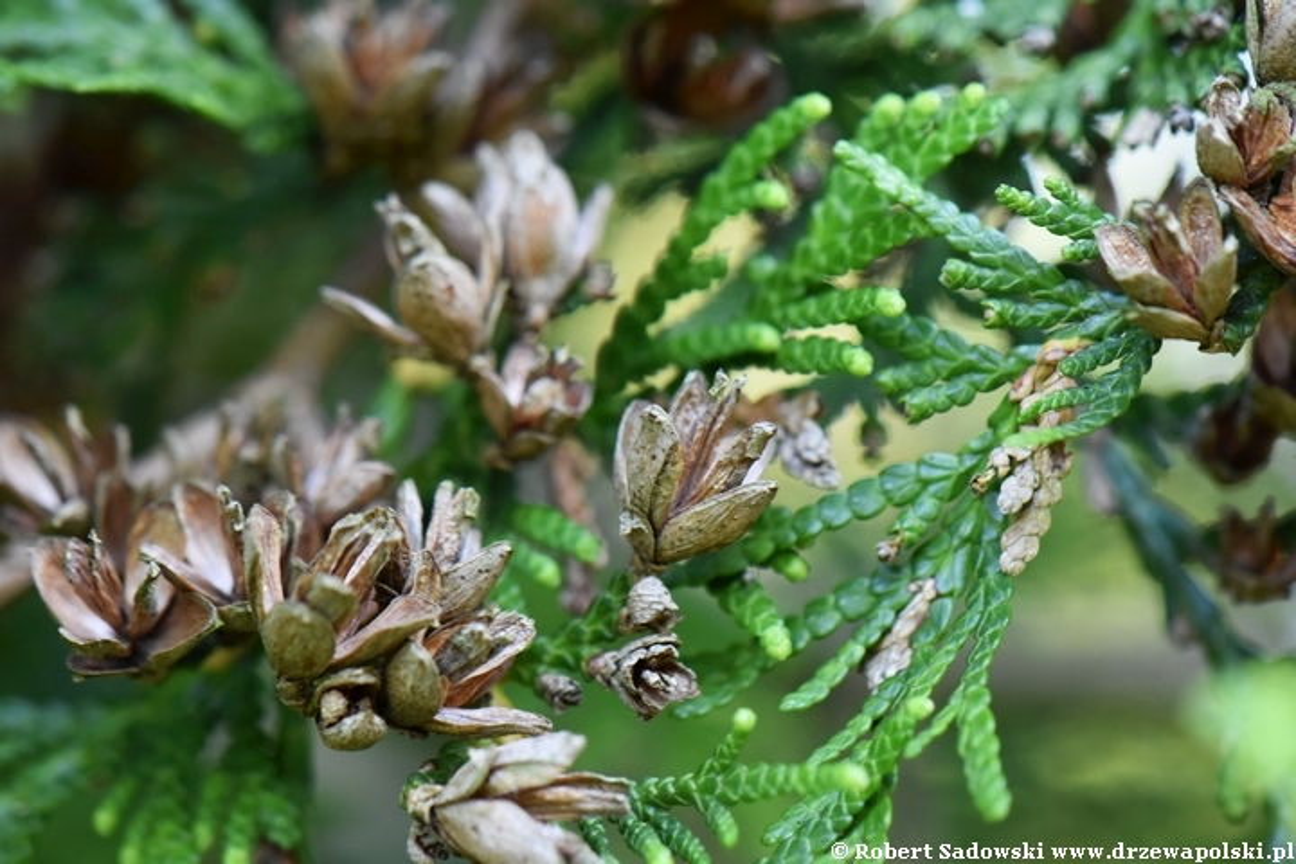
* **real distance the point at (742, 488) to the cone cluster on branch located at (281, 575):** 2.9 centimetres
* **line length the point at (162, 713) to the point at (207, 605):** 2.9 centimetres
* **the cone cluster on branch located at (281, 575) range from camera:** 10.6 centimetres
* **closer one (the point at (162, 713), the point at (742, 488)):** The point at (742, 488)
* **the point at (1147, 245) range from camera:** 10.5 centimetres
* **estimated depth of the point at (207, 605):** 10.8 centimetres
